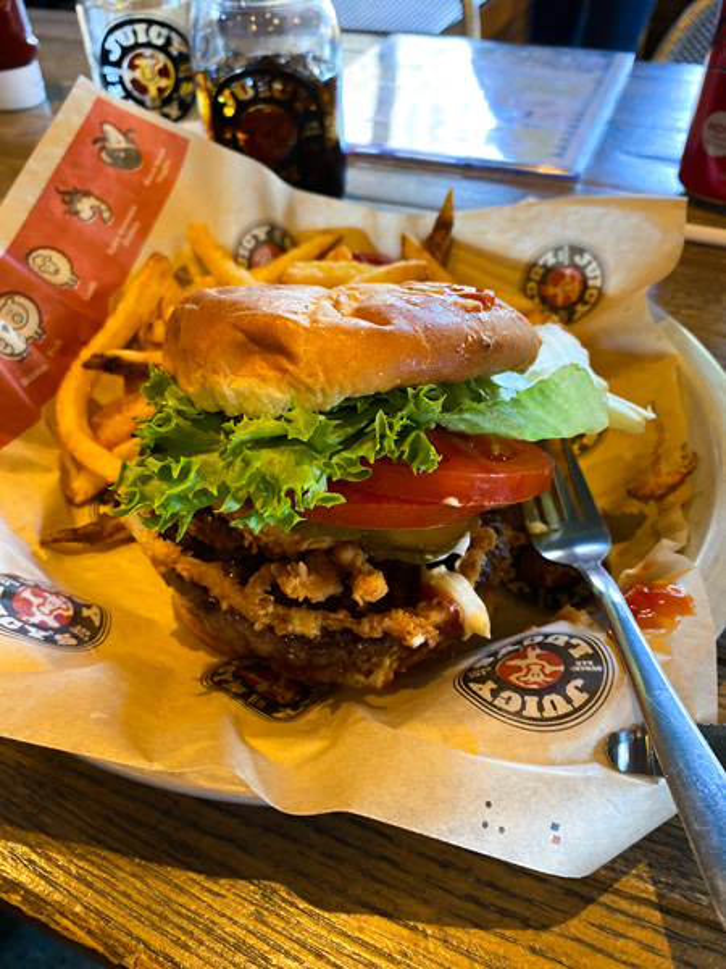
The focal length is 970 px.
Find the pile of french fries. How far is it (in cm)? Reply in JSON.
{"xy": [152, 314], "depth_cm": 37.3}
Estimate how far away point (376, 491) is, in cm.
27.2
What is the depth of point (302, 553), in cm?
28.7
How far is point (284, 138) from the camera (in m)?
0.429
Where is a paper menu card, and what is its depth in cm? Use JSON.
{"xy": [483, 104], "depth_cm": 62.5}
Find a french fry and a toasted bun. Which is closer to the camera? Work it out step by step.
French fry: pixel (87, 380), depth ≈ 35.8 cm
Toasted bun: pixel (336, 341), depth ≈ 26.1 cm
Compare the depths: 26.1 < 35.8
Closer: toasted bun
